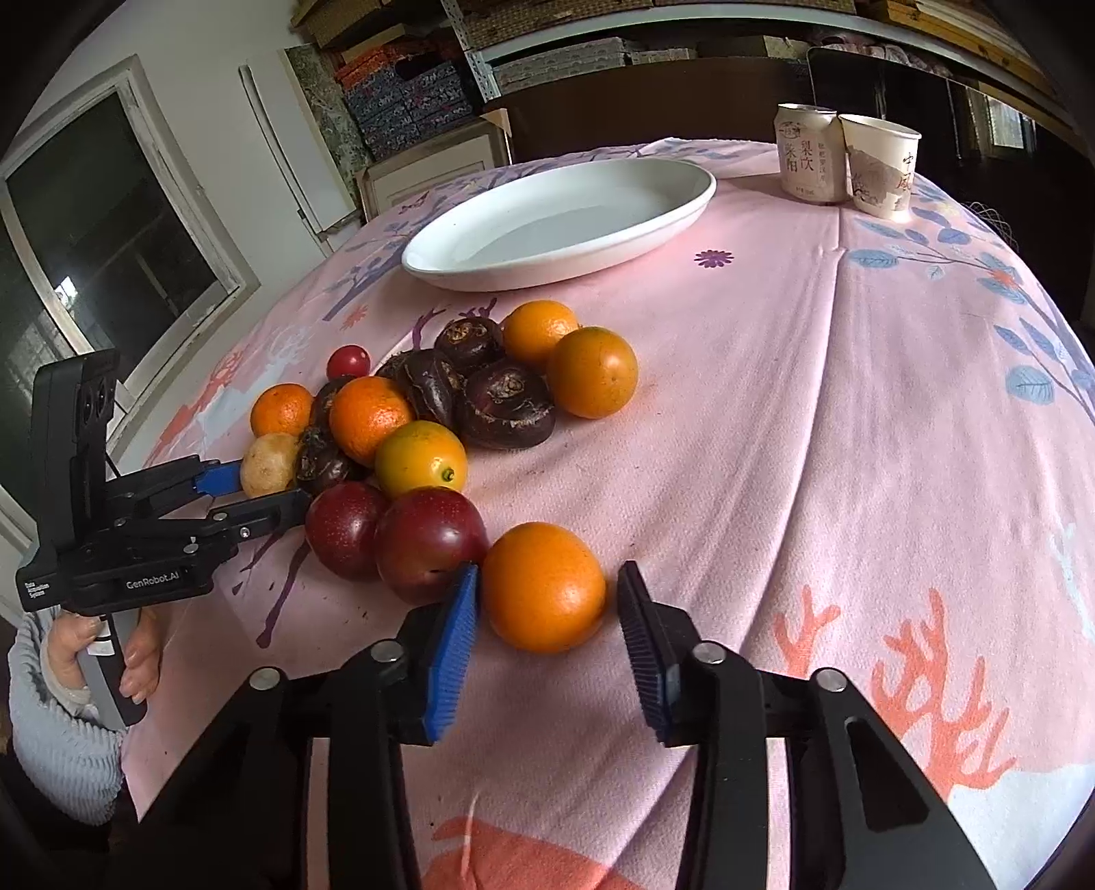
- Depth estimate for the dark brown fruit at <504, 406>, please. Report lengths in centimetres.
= 16.9
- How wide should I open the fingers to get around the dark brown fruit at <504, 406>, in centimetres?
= 4.0
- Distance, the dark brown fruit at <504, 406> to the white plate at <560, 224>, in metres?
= 0.241
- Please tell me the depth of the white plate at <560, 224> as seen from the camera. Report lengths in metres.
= 0.321
